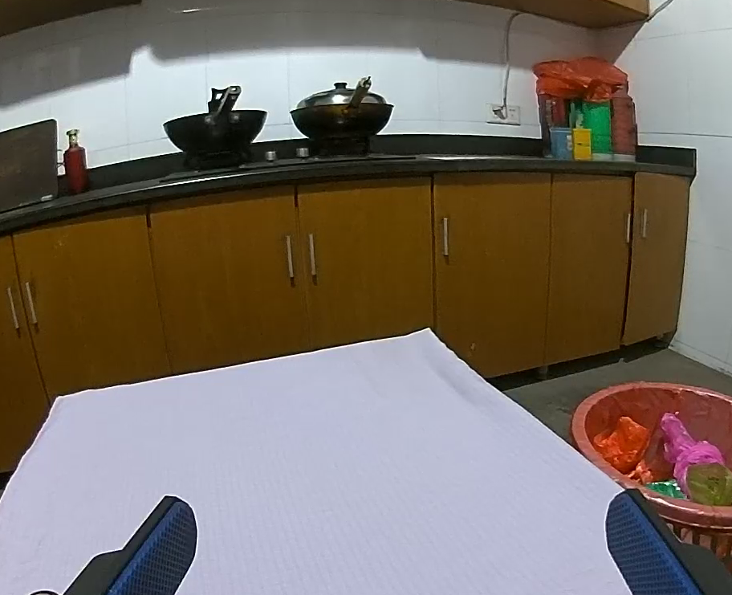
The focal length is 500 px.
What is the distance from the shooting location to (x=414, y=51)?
175.3 centimetres

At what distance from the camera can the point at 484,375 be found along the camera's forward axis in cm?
151.3

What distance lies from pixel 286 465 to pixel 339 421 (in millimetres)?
90

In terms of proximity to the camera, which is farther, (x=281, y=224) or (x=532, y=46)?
(x=532, y=46)

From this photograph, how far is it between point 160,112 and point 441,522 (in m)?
1.642

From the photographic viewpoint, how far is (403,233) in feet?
4.335

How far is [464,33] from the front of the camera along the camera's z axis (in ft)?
5.879

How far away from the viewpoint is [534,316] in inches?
59.73

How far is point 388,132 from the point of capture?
180.1cm

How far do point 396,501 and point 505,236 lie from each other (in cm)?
116.3

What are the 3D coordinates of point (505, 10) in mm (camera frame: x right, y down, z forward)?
(567, -1261, 1812)

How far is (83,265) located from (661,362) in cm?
197.8

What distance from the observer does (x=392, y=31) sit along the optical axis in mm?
1711

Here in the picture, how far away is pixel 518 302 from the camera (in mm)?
1485

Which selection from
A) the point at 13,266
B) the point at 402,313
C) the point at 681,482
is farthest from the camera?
the point at 402,313

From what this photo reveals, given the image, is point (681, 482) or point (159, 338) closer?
point (681, 482)

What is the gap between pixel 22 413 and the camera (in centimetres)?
107.8

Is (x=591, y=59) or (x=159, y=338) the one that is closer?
(x=159, y=338)

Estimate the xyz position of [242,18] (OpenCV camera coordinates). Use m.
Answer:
(-0.455, -1.013, 1.541)

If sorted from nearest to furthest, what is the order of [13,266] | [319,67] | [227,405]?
[227,405], [13,266], [319,67]

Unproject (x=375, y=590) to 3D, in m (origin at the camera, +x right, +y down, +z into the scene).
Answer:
(0.004, 0.194, 0.287)

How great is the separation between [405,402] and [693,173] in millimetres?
1732

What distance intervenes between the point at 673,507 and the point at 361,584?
258 millimetres
